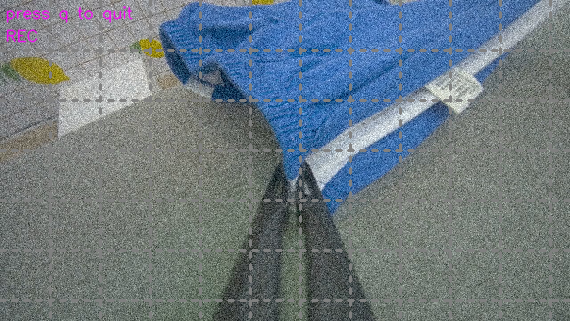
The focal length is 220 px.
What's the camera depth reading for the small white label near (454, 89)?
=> The camera is 13.8 centimeters from the small white label near (454, 89).
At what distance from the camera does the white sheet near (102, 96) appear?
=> I'd estimate 52.2 centimeters.
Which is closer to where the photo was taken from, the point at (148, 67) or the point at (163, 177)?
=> That's the point at (163, 177).
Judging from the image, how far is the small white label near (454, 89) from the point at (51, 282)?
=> They're about 26.6 centimeters apart.
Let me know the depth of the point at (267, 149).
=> 14.9 centimeters from the camera.
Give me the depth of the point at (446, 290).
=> Its depth is about 10.1 centimeters.
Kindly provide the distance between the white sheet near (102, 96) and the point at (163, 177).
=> Approximately 55.2 centimeters.
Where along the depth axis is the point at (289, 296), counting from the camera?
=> Roughly 10.2 centimeters from the viewpoint.
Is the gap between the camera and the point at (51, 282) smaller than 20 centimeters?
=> yes
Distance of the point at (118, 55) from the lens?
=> Its depth is about 55.8 centimeters.
